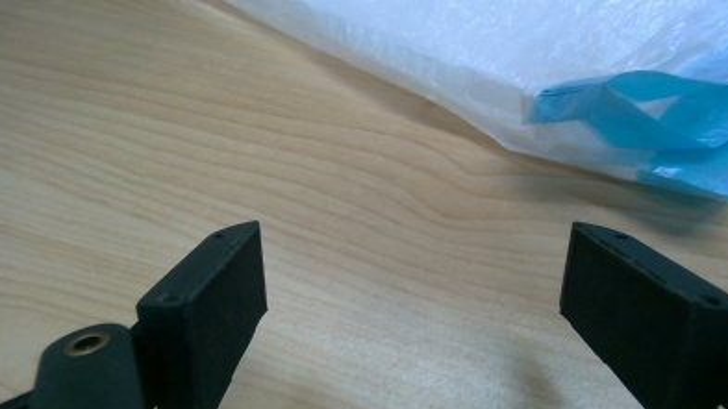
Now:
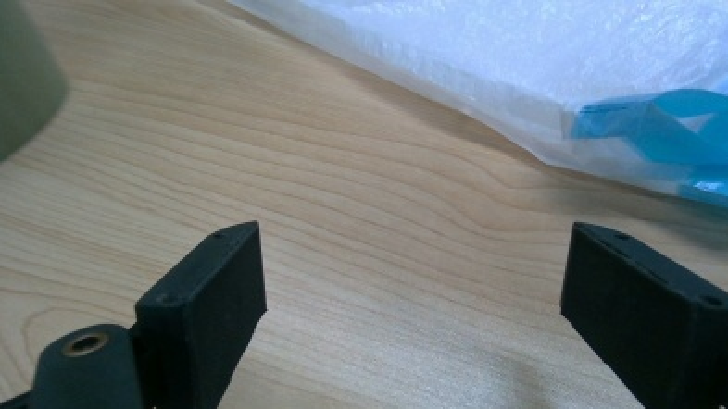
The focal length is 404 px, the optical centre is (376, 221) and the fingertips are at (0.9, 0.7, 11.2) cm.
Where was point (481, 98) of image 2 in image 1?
[443, 83]
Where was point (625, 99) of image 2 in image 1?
[581, 81]
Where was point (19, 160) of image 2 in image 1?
out of view
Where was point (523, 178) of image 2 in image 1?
[485, 165]
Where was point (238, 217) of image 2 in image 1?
[194, 208]
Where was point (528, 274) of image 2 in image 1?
[485, 263]
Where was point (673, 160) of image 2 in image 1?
[634, 145]
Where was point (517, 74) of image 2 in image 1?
[485, 60]
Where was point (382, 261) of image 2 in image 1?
[337, 252]
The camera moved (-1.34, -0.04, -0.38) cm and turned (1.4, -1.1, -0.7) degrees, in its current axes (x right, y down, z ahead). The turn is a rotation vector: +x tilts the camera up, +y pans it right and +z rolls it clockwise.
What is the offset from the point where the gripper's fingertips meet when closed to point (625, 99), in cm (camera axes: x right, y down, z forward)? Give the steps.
In image 1: (581, 81)
Lens distortion: small
Corrected for the turn = (581, 81) rotated by (-1.4, 1.1, 0.7) degrees = (591, 93)
Parallax in x = 591 − 625 = -34 px
Pixels from centre = 591 − 376 = 215 px
Depth = (focal length × move right − pixels from centre × move ahead) ÷ parallax = (404 × (-1.34) − 215 × (-0.38)) ÷ (-34) = (-541.36 − (-81.7)) ÷ (-34) = -459.66 ÷ (-34) = 13.5 cm
Right of the camera = (x − centre x) × depth ÷ focal length = (625 − 376) × 13.5 ÷ 404 = 8.3 cm
Down from the camera = (y − centre y) × depth ÷ focal length = (99 − 221) × 13.5 ÷ 404 = -4.1 cm
From the fingertips = (right, down, depth) − fingertips = (8.3, -4.1, 13.5) − (0.9, 0.7, 11.2) = (7.4, -4.8, 2.3) cm
Between the fingers? no
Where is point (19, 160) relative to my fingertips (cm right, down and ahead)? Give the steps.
In image 1: out of view, so can't triangulate
Depth ≈ 20.8 cm
Right of the camera ≈ -18.6 cm
Down from the camera ≈ -3.2 cm
From the fingertips = (right, down, depth) − fingertips = (-18.6, -3.2, 20.8) − (0.9, 0.7, 11.2) = (-19.5, -3.9, 9.6) cm
Between the fingers? no
